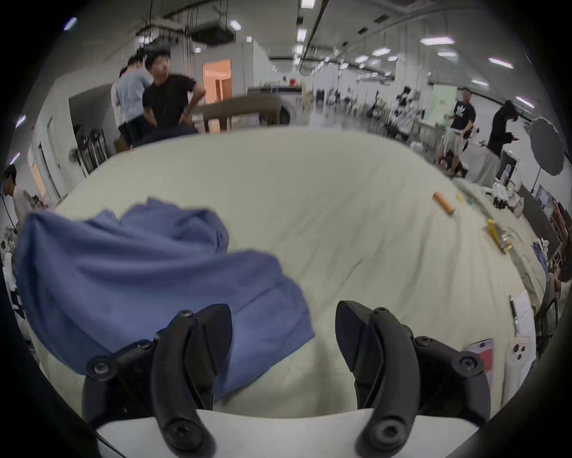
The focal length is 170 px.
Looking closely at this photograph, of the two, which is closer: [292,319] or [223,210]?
[292,319]

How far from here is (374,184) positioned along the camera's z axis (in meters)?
0.344

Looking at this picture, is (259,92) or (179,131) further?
(259,92)

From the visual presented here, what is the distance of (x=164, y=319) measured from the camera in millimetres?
133

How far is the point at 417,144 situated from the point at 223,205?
4.476 metres

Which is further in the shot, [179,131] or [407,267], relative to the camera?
[179,131]

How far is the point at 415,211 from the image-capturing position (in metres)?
0.280

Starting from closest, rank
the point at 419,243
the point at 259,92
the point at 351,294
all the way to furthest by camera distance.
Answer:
the point at 351,294 → the point at 419,243 → the point at 259,92

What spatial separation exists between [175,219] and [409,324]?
344mm

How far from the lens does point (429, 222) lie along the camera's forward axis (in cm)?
25.8

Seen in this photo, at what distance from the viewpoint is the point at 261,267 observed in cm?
18.5

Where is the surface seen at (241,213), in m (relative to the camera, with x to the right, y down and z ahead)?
(-0.072, -0.025, 0.264)

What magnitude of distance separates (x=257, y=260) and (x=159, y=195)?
30.6 centimetres

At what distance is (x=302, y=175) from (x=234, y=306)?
293mm

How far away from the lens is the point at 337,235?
9.14 inches

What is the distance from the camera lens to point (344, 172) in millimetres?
377

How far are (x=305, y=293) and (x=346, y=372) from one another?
94 mm

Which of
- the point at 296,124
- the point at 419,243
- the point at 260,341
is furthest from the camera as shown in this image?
the point at 296,124

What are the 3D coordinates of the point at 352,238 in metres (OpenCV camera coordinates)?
(0.094, 0.012, 0.229)

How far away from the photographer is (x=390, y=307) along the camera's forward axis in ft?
0.508

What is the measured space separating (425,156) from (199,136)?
4273 mm

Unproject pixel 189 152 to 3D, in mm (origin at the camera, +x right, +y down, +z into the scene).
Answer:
(-350, -279, 511)

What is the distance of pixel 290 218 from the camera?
0.842 ft
